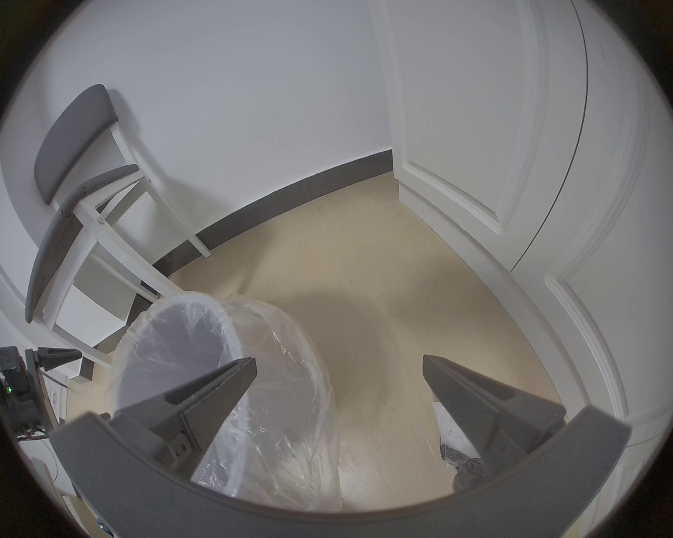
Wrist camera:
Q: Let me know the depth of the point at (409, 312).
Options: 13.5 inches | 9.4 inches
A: 13.5 inches
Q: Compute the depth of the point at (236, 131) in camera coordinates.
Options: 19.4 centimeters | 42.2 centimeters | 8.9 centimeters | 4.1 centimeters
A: 42.2 centimeters
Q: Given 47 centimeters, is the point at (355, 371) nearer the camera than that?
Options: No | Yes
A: Yes
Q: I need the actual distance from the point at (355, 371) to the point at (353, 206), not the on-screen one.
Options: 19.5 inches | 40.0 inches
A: 19.5 inches
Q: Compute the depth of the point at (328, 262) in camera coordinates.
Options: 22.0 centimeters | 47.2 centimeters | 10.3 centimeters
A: 47.2 centimeters
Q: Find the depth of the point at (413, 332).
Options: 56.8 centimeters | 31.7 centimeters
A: 31.7 centimeters
